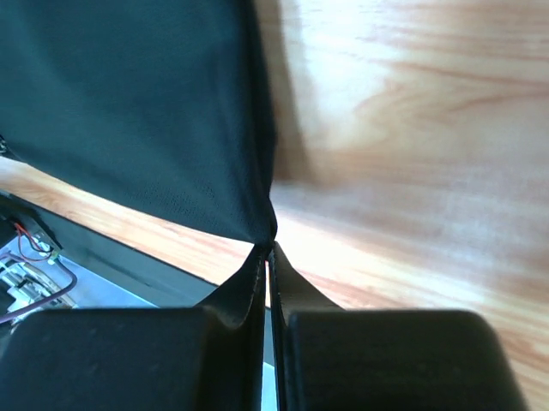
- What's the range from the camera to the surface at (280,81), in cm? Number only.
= 11
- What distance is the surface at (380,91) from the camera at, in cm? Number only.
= 10
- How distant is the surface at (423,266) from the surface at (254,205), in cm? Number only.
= 8
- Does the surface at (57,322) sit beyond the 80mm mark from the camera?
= no
